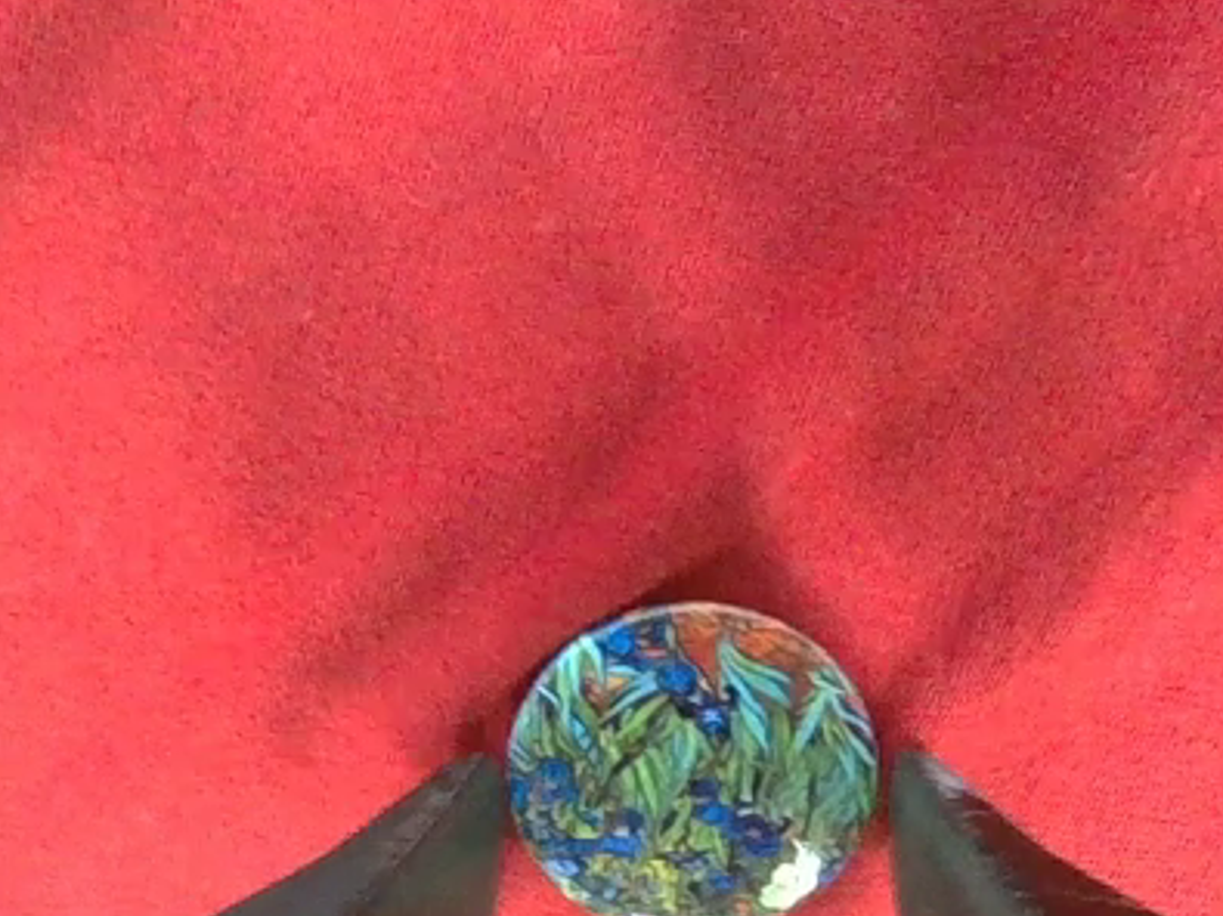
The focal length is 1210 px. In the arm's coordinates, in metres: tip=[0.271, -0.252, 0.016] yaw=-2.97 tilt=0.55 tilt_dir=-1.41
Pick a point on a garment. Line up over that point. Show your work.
Garment: pixel (236, 311)
Where the gripper would land: (689, 785)
Gap right in the image: about -0.049 m
Gap up in the image: about 0.057 m
Image right, in the arm's axes = (cos(yaw), sin(yaw)) = (cos(-2.97), sin(-2.97)) = (-0.985, -0.171)
Image up, in the arm's axes = (-sin(yaw), cos(yaw)) = (0.171, -0.985)
Move = gap right * image right + gap up * image up = -0.049 * (-0.985, -0.171) + 0.057 * (0.171, -0.985) = (0.058, -0.048) m
New position = tip + move = (0.271, -0.252) + (0.058, -0.048) = (0.329, -0.300) m
Length of the move = sqrt(0.058^2 + (-0.048)^2) = 0.075 m
Lined up to begin with (within 0.02 m)? 0.075 >= 0.02, so no
